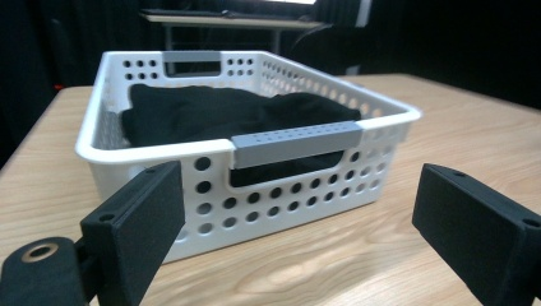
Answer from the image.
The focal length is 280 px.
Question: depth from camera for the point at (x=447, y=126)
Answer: 0.415 m

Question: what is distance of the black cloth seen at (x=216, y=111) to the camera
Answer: 0.229 m

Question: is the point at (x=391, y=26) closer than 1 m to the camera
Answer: no

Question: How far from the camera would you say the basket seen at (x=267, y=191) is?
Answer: 0.173 m

